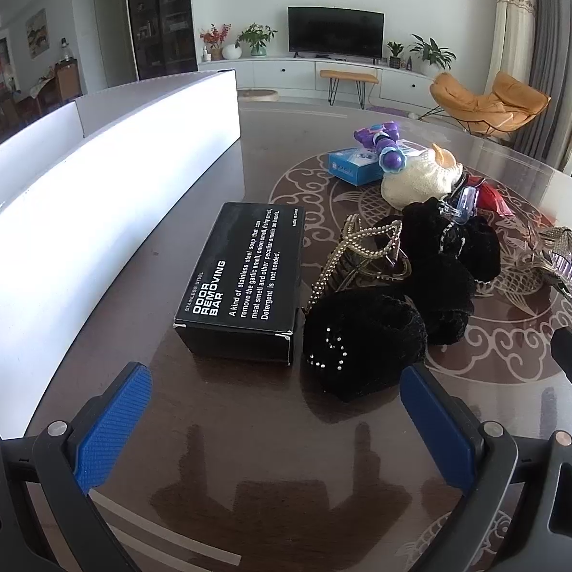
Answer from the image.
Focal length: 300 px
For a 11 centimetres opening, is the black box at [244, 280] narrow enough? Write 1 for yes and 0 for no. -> 1
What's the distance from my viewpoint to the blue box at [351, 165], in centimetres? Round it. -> Approximately 27 centimetres.
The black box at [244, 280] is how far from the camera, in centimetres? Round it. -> Somewhere near 15 centimetres.
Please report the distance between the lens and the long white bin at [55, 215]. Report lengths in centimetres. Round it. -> 14 centimetres, roughly.
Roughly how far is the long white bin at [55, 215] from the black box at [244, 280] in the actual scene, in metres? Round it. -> It's about 0.12 metres.
